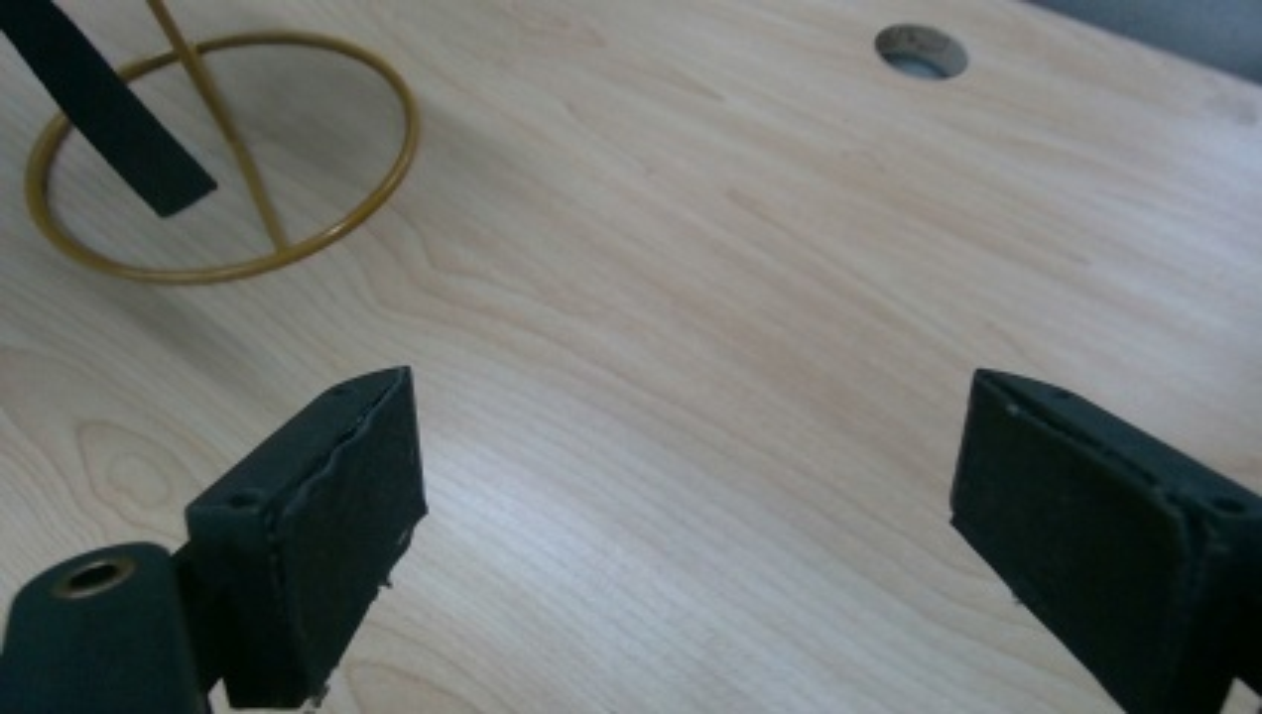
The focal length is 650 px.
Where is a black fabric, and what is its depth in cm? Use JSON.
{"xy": [165, 174], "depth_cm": 15.9}
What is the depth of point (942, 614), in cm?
19.4
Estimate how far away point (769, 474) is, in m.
0.214
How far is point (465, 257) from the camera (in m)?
0.256
